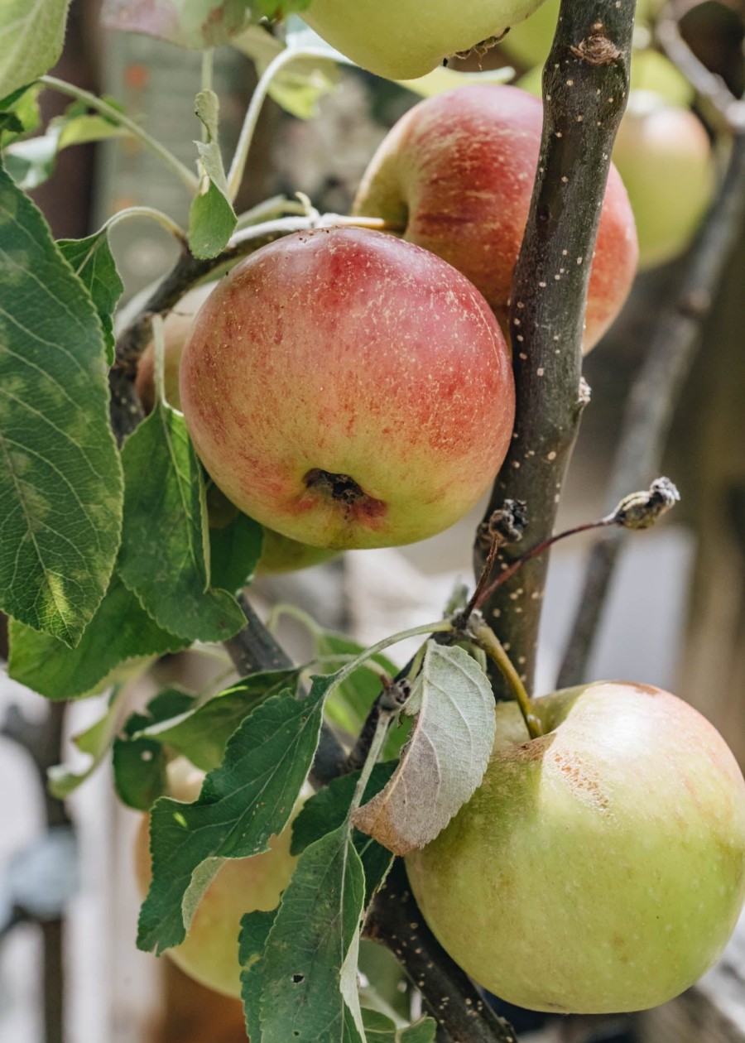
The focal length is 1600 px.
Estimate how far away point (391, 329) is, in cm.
33.1
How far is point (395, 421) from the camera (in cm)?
33.1
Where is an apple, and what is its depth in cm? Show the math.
Position in the image: (349, 390)
Opposite edges: (196, 318), (500, 459)
Size in the image = √((500 - 196)² + (459 - 318)²) = 335 px
Actual size ≈ 7.1 cm
Distance from the camera = focal length · actual size / size in the image = 1600 · 7.1 / 335 = 33.9 cm
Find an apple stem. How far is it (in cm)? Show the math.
Position in the image: (506, 672)
Opposite edges: (476, 620), (541, 734)
Size in the image = √((541 - 476)² + (734 - 620)²) = 131 px
Actual size ≈ 3.0 cm
Distance from the camera = focal length · actual size / size in the image = 1600 · 3.0 / 131 = 36.6 cm
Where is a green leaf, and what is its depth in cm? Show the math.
Position in the image: (229, 811)
Opposite edges: (138, 945), (328, 678)
Size in the image = √((328 - 138)² + (945 - 678)²) = 328 px
Actual size ≈ 7.2 cm
Distance from the camera = focal length · actual size / size in the image = 1600 · 7.2 / 328 = 35.1 cm
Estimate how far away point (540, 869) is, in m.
0.337
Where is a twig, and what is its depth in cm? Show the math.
Position in the image: (273, 656)
Opposite edges: (238, 598), (336, 775)
Size in the image = √((336 - 238)² + (775 - 598)²) = 202 px
Actual size ≈ 5.2 cm
Distance from the camera = focal length · actual size / size in the image = 1600 · 5.2 / 202 = 41.2 cm
